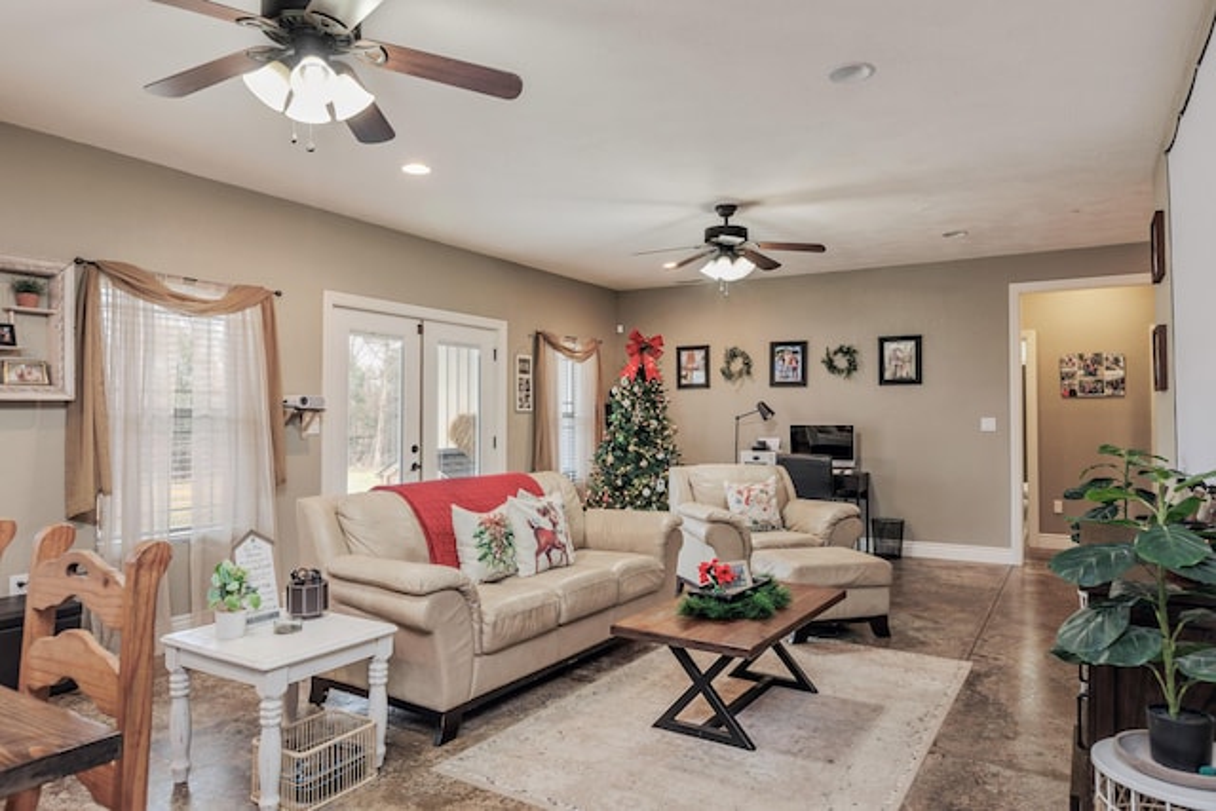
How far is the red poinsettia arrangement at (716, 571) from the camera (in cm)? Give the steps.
Opposite edges: (698, 573), (735, 573)
Real size ≈ 16.1 cm
Size in the image = 735 - 698 = 37 px
Focal length ≈ 780 px
Distance = focal length * real size / size in the image = 780 * 16.1 / 37 = 339.4 cm
